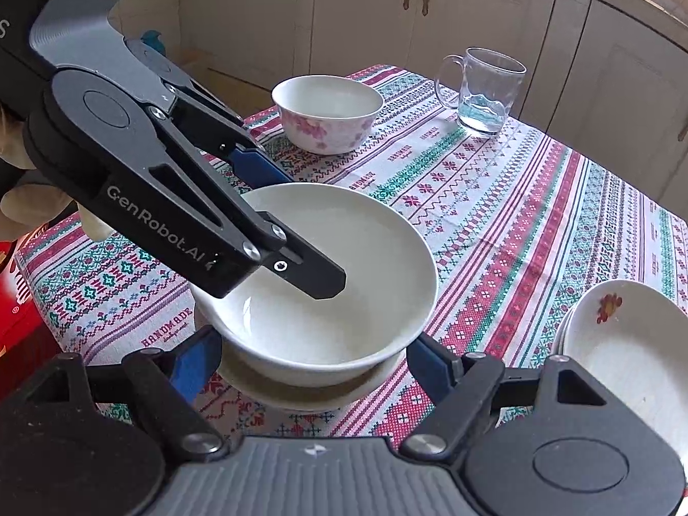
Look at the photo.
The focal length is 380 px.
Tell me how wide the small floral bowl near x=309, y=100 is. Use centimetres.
8.9 centimetres
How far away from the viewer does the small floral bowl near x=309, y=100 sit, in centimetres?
39.5 centimetres
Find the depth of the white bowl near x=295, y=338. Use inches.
6.6 inches
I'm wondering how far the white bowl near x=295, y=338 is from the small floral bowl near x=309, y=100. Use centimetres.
30.3 centimetres
